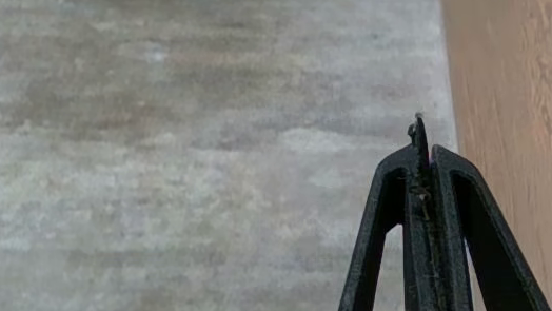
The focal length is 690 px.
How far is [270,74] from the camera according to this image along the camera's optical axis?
1.652m

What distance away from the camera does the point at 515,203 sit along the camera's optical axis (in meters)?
1.299

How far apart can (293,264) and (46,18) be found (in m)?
1.046

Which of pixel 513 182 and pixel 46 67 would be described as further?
pixel 46 67

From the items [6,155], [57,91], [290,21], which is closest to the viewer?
[6,155]

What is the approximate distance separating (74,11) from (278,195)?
87.6 centimetres

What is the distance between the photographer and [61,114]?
1.600 meters

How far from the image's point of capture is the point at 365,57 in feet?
5.501

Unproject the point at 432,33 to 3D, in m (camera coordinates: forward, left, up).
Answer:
(1.732, -0.404, 0.311)

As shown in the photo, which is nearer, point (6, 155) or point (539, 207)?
point (539, 207)

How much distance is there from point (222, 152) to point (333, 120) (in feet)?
0.834

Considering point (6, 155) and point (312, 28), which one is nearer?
point (6, 155)

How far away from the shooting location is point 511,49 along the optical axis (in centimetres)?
167.8

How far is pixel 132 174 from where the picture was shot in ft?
4.747

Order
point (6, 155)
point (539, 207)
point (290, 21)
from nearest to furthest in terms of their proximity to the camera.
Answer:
point (539, 207)
point (6, 155)
point (290, 21)

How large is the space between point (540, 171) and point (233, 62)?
30.48 inches

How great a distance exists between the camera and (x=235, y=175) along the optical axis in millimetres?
1420

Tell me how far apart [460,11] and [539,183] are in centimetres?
64.7

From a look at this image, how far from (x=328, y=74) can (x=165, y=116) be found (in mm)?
390

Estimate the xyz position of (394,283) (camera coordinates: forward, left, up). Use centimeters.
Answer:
(108.5, -19.5, -21.1)

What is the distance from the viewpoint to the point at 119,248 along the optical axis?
1.308 meters

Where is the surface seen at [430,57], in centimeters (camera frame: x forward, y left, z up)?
(166.1, -38.3, 23.9)

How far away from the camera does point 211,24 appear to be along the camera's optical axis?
1817 mm
